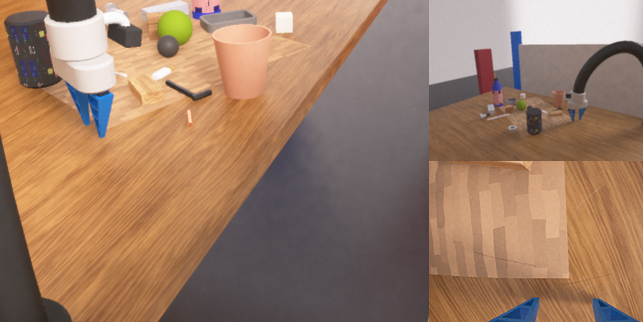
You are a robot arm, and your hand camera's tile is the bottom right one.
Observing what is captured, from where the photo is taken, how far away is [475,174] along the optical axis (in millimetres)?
119

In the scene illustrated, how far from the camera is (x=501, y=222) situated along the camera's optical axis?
0.120 metres

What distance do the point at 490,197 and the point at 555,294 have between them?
0.281 feet

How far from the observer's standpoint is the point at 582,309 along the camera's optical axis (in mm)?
116

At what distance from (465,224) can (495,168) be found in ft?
0.160

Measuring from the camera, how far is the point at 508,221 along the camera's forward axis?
0.388 feet

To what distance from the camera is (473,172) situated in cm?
12.0

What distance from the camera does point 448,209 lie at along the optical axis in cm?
13.0

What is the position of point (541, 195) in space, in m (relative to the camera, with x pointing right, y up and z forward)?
(0.003, 0.031, 0.110)

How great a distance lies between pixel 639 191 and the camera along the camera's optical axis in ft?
0.308

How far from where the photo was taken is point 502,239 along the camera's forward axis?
0.121 meters

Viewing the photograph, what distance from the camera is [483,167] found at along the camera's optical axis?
117 mm

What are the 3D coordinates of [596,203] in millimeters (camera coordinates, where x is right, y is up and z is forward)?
(39, 26, 103)

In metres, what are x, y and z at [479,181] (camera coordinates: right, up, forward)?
(-0.044, 0.045, 0.119)

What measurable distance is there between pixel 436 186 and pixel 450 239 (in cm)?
5.1
